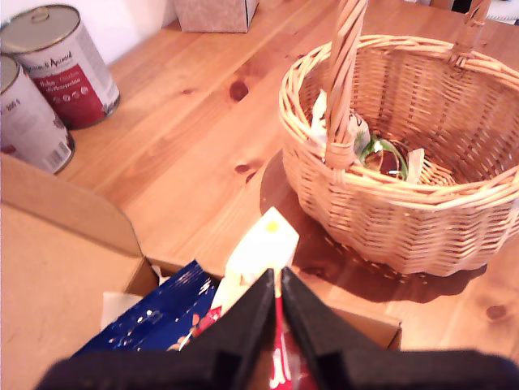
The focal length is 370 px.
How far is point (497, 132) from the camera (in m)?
0.315
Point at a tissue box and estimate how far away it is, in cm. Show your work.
Location: (199, 15)
Endpoints: (178, 16), (252, 16)
Size in pixels = 252 - 178 = 74 px
Real size: about 11.8 cm
Depth = focal length * real size / size in pixels = 370 * 11.8 / 74 = 59.0 cm
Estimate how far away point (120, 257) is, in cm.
28.8
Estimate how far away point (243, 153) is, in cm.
43.5
